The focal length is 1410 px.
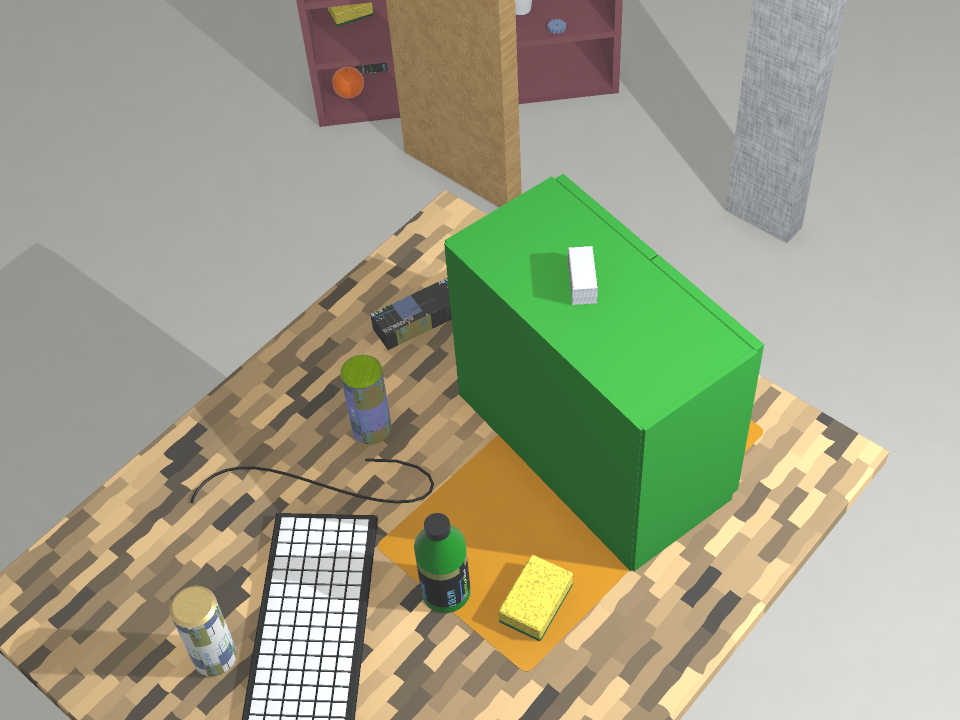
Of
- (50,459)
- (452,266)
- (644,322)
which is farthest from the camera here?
(50,459)

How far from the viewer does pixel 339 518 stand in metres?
1.794

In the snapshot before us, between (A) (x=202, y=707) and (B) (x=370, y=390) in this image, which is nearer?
(A) (x=202, y=707)

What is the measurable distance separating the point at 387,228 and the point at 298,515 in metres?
1.514

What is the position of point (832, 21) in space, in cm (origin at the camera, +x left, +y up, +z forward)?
(-66.5, 63.9, 267.0)

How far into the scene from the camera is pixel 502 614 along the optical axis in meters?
1.687

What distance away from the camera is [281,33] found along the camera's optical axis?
3669 mm

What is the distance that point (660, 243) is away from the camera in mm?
3163

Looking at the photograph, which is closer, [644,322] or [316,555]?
[644,322]

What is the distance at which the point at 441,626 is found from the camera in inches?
67.36

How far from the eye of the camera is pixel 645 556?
173.5 cm

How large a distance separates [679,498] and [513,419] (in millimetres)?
243

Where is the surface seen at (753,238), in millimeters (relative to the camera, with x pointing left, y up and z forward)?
(-611, 271, 3159)

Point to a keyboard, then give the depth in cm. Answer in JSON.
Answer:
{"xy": [312, 618], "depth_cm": 170.7}

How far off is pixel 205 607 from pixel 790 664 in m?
1.306

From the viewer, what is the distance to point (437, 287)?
1.994 metres

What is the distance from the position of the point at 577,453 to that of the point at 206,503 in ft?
1.639

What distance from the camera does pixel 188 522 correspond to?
5.963ft
